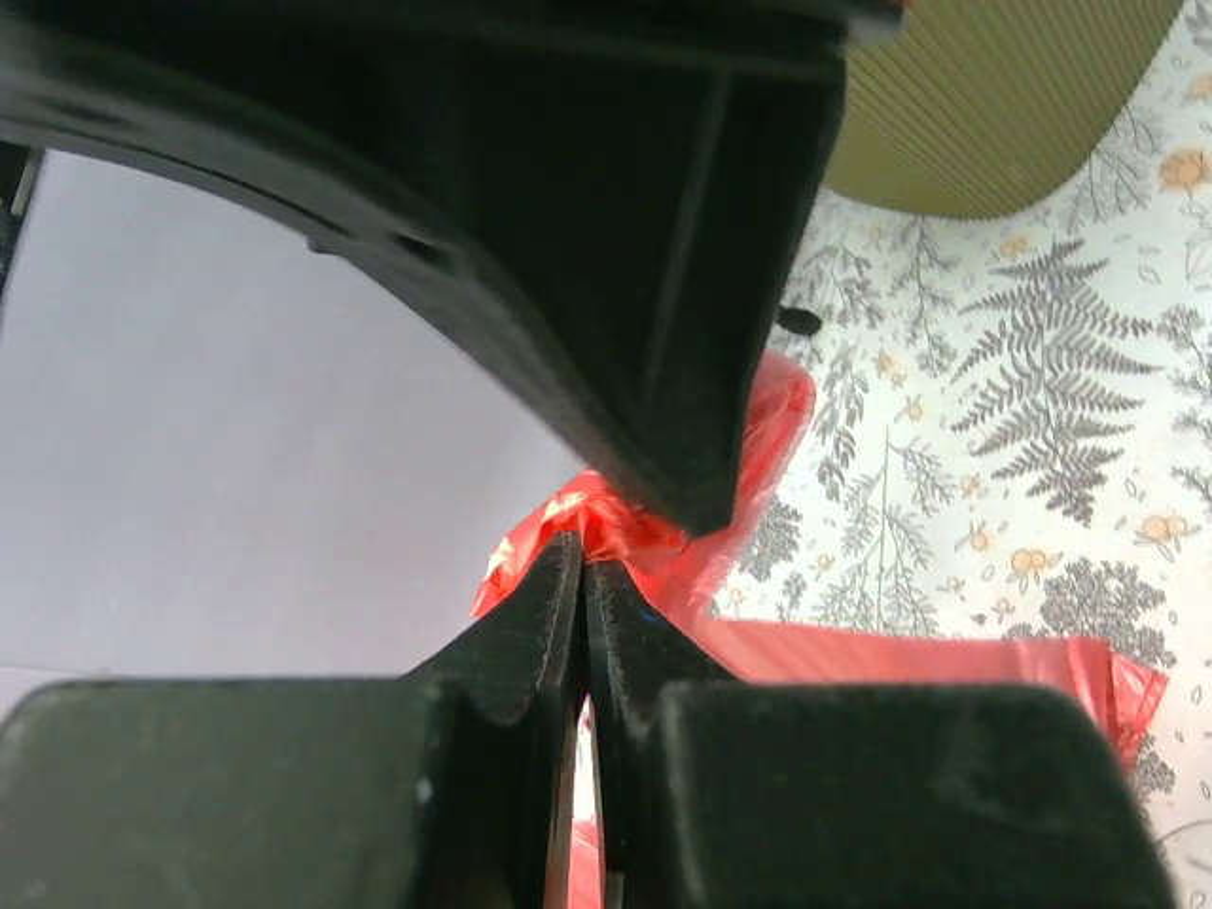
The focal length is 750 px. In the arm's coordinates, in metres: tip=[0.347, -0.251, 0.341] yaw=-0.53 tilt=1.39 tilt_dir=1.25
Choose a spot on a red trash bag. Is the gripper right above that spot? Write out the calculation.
Red trash bag: at (675, 569)
Going straight down, the gripper lands at: (1108, 685)
Gap right in the image ≈ 0.012 m, ignoring height (the point only appears left of the landing spot because of the viewpoint)
Gap up in the image ≈ -0.003 m
Image right, in the arm's axes = (cos(yaw), sin(yaw)) = (cos(-0.53), sin(-0.53)) = (0.863, -0.506)
Image up, in the arm's axes = (-sin(yaw), cos(yaw)) = (0.506, 0.863)
Move = gap right × image right + gap up × image up = 0.012 × (0.863, -0.506) + (-0.003) × (0.506, 0.863) = (0.009, -0.009) m
New position = tip + move = (0.347, -0.251) + (0.009, -0.009) = (0.356, -0.260) m
Length of the move = √(0.009² + (-0.009)²) = 0.013 m
Lined up (within 0.02 m)? 0.013 < 0.02, so yes
